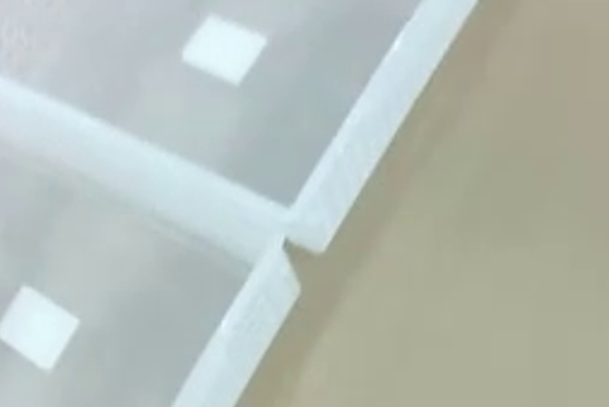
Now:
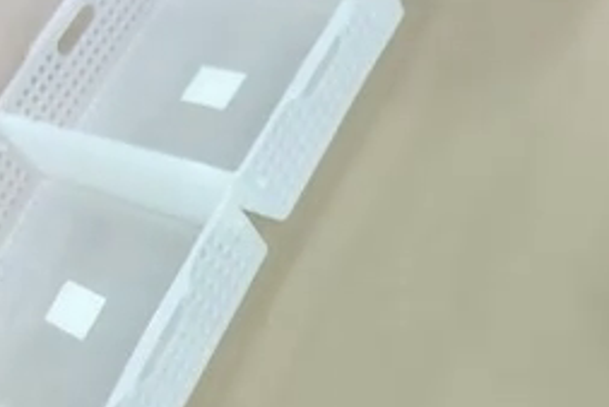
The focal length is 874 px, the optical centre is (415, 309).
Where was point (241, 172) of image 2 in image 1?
[295, 211]
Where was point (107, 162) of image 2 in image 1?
[91, 147]
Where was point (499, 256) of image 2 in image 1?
[601, 345]
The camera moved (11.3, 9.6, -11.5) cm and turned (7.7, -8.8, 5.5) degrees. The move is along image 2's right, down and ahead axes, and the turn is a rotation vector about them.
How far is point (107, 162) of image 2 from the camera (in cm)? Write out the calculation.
Match in image 1: (91, 147)
Lens distortion: too large to triangulate
Depth by eye ≈ 61.2 cm
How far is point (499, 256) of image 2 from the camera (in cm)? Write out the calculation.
Match in image 1: (601, 345)
Lens distortion: small
Without the rotation = (601, 345) rotated by (-7.7, 8.8, -5.5) degrees = (760, 443)
Shift in x = 760 - 499 = 261 px
Pixels from centre = 760 - 415 = 345 px
Depth = (focal length × move right - pixels from centre × move ahead) / shift = (874 × 11.3 - 345 × (-11.5)) / 261 = (9876.2 - (-3967.5)) / 261 = 13843.7 / 261 = 53.0 cm
